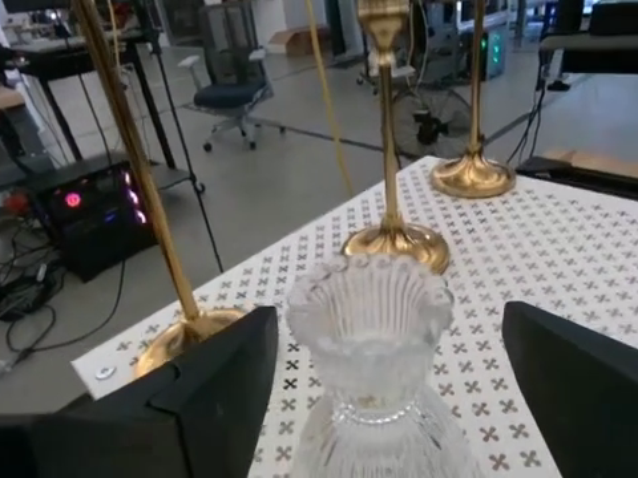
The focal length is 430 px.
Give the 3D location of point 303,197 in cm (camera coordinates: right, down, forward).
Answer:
(-8.8, -25.3, 263.0)

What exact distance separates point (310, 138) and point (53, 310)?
2194mm

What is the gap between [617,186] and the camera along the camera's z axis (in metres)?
0.54

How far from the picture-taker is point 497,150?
281.9 cm

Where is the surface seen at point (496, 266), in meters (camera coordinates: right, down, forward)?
(0.103, 0.016, 0.243)

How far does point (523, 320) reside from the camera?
0.09m

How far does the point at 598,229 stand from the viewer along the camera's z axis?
0.855 ft

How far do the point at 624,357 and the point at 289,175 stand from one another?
9.557ft

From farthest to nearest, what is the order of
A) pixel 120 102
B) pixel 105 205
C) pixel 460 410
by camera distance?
pixel 105 205, pixel 460 410, pixel 120 102

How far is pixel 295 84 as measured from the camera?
16.534ft

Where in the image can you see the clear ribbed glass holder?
[368,348]

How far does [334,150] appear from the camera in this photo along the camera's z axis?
324.1 centimetres

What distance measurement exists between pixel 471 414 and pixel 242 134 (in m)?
3.64

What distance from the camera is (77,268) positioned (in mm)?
2178

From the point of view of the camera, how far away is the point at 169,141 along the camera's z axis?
136.51 inches

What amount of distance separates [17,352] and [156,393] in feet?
7.00

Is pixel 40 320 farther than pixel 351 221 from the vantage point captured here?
Yes
